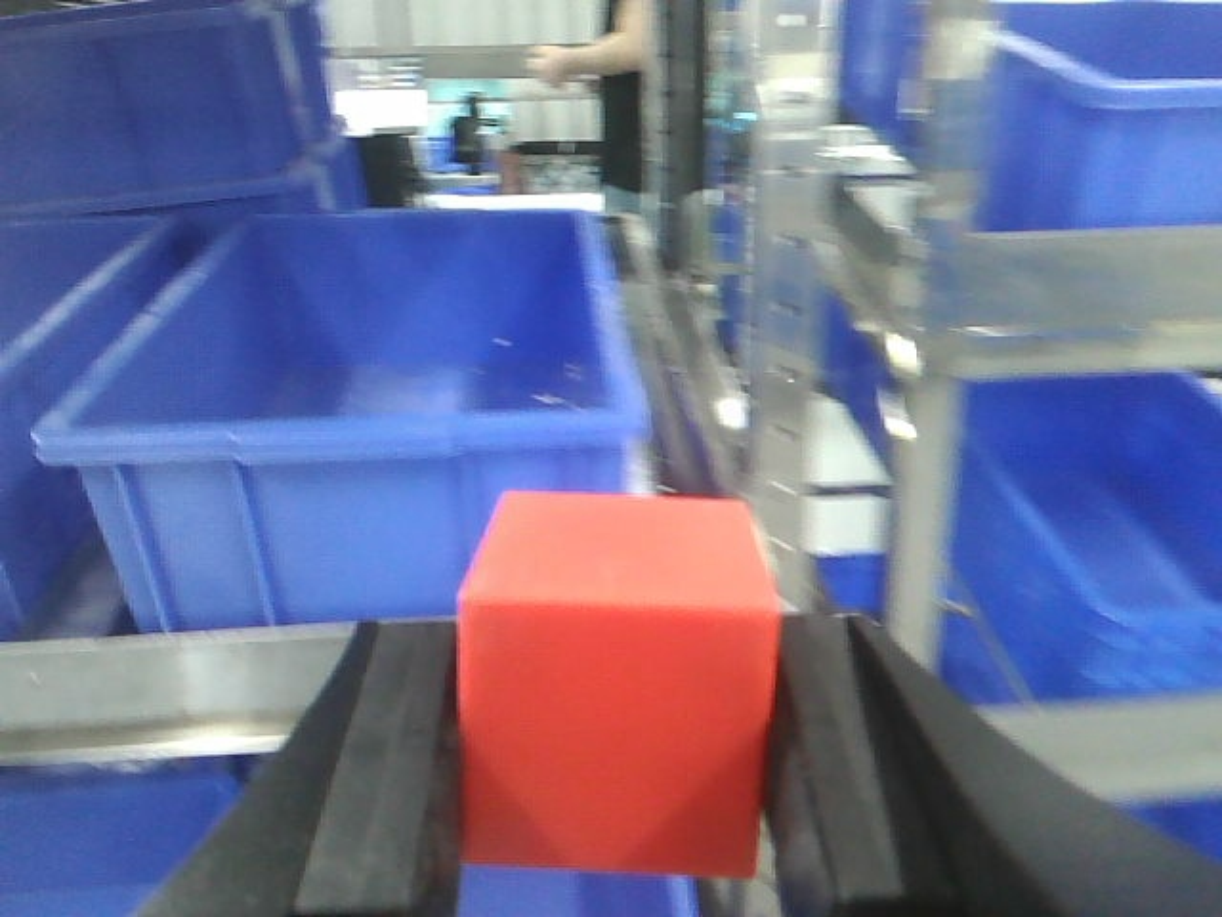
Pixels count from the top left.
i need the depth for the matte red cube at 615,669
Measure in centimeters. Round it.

10

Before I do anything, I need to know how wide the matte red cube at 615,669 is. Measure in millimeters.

34

